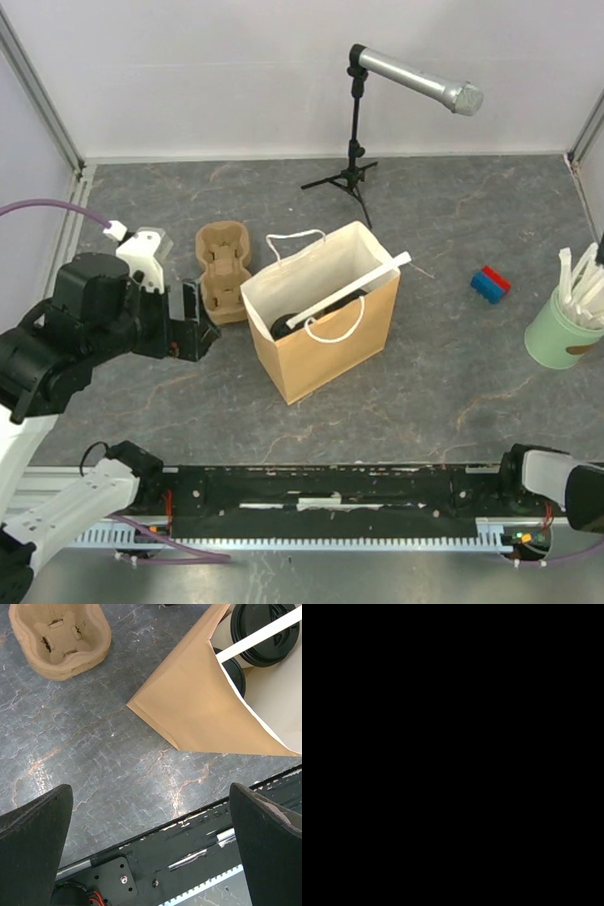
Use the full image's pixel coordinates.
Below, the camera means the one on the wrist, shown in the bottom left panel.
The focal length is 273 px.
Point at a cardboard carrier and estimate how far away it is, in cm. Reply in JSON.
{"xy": [59, 639], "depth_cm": 36.0}
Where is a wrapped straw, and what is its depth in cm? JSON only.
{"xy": [285, 621], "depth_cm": 26.0}
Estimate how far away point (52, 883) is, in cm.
12.0
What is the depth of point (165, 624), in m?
0.43
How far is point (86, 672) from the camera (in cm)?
40.2
